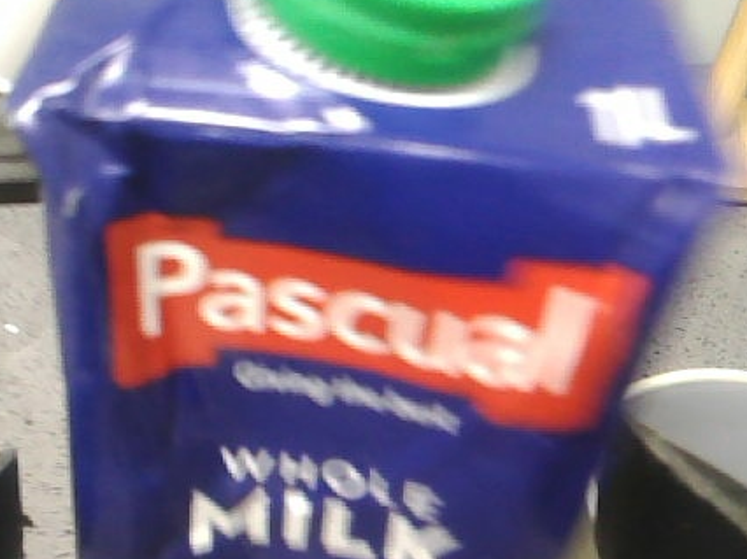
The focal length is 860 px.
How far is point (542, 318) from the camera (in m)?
0.09
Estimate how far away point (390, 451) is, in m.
0.10
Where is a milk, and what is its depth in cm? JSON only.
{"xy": [362, 410], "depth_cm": 9.9}
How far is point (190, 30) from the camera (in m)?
0.09
